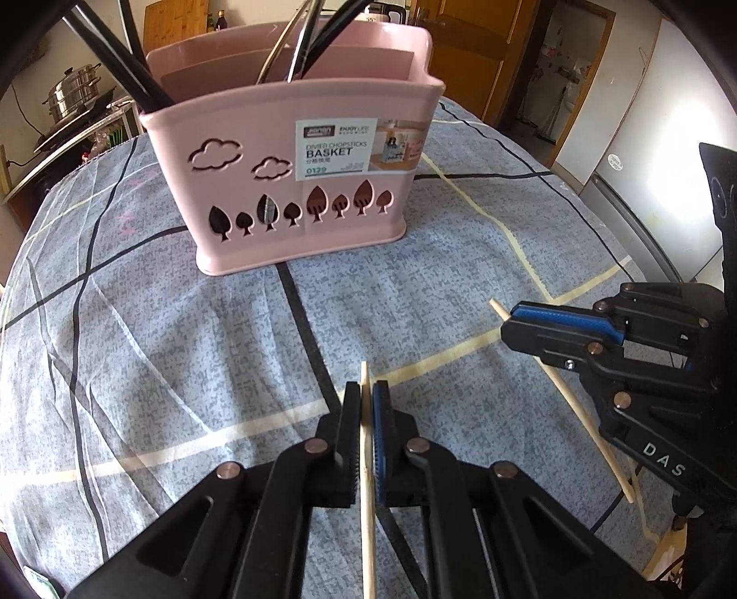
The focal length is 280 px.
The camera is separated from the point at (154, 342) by 128mm.
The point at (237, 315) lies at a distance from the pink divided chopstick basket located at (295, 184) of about 77mm.
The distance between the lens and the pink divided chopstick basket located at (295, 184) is 132mm.
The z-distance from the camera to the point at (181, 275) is 156mm.
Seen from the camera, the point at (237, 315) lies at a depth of 145mm.
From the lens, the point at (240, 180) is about 118mm away.
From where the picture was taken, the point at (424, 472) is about 69mm away.
